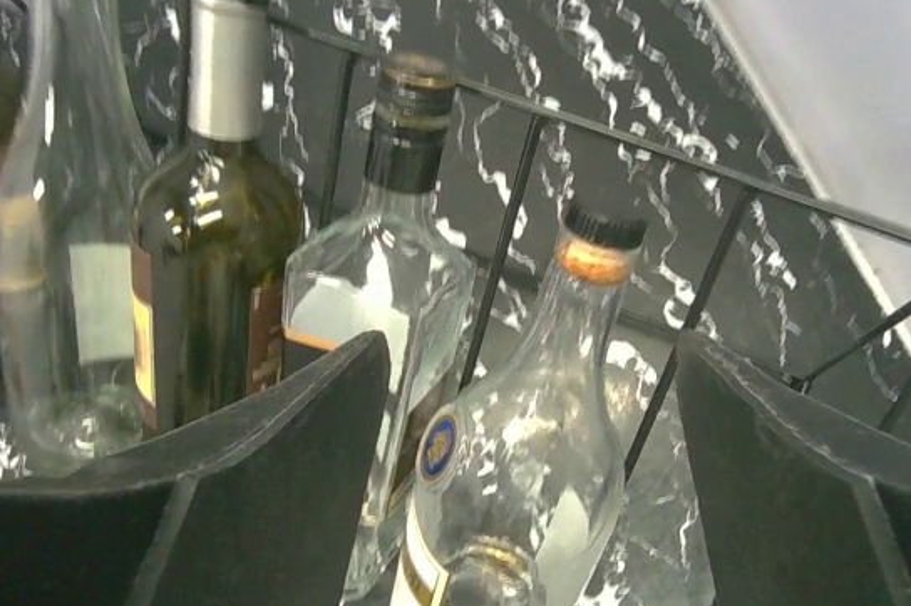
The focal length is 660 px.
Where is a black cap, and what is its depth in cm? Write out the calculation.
Pixel: (615, 233)
Edge pixels: (565, 216), (642, 239)
Span in pixels = sqrt((642 - 565)**2 + (239 - 216)**2) = 80 px
Physical span ~ 2.8 cm
Distance = focal length * physical span / span in pixels = 660 * 2.8 / 80 = 23.1 cm
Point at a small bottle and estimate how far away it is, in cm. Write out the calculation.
Pixel: (514, 506)
Edge pixels: (434, 418), (621, 454)
Span in pixels = sqrt((621 - 434)**2 + (454 - 418)**2) = 190 px
Physical span ~ 7.9 cm
Distance = focal length * physical span / span in pixels = 660 * 7.9 / 190 = 27.4 cm
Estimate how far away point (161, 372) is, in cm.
30.5
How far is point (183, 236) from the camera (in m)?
0.280
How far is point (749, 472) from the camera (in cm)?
9.5
